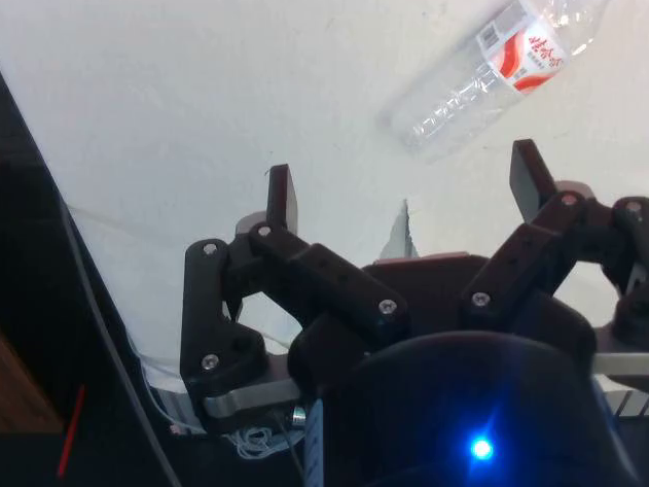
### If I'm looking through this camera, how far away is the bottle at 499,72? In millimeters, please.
The camera is 516 millimeters from the bottle at 499,72.

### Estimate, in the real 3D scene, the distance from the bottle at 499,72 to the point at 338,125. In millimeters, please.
Best guess: 167 millimeters.

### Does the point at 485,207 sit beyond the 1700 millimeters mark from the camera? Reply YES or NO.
NO

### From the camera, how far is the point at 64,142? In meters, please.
I'd say 0.631 meters.

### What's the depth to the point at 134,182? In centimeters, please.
66.8 centimeters.

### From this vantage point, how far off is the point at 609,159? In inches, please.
It's 25.7 inches away.

